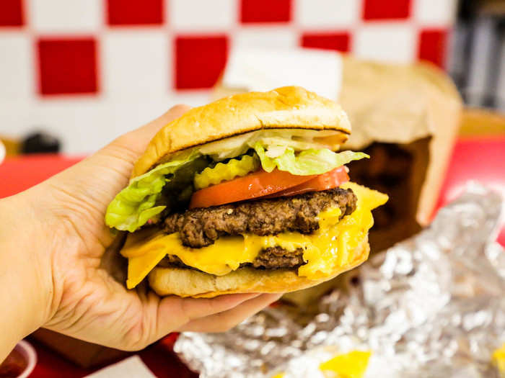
Q: how far is the burger at (246,199) from the grilled beef patty at (258,217) in real life
Give it in m.
A: 0.012 m.
Q: Does the burger stretch wider than 0.2 m? True or false?
A: False.
Q: Sanity check: how long is the grilled beef patty at (258,217) really? Give it in m.
A: 0.091 m.
Q: What is the longest measurement of the melted american cheese slice at (249,247)? Give it in m.
A: 0.117 m.
Q: Taking depth into account, what's the distance between the melted american cheese slice at (249,247) and the bottom bun at (240,280)? Give it in m.
A: 0.017 m.
